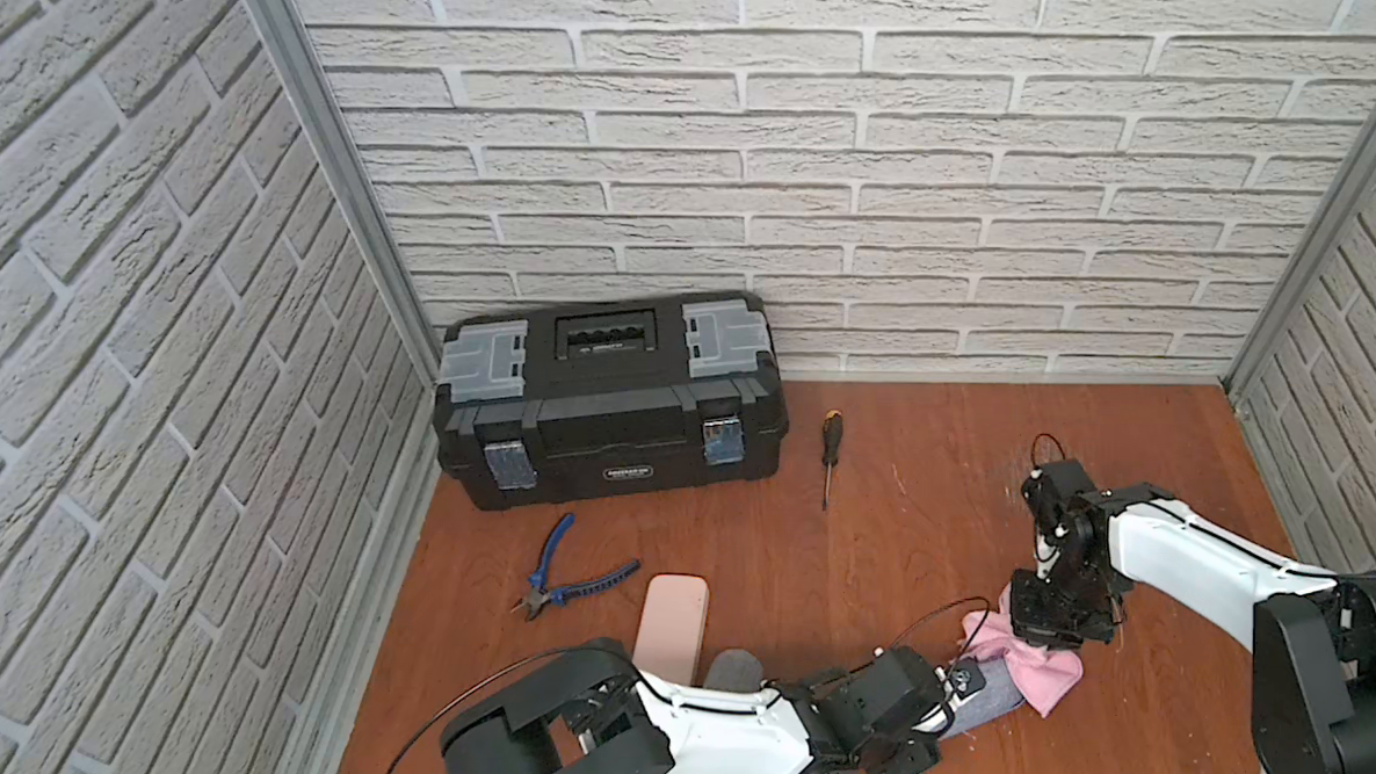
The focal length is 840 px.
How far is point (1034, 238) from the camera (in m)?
1.092
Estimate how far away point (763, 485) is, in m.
1.117
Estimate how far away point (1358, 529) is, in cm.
100.8
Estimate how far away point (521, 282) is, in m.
1.150
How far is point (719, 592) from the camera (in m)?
1.012
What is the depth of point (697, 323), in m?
1.040
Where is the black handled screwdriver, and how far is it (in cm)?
(832, 425), 114.9 cm
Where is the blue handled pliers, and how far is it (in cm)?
(538, 597), 98.3 cm
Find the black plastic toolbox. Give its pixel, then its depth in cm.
(679, 391), 97.1 cm
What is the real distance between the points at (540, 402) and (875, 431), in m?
0.456
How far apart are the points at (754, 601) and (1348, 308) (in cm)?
81.1
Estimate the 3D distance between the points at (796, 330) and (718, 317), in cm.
18.9
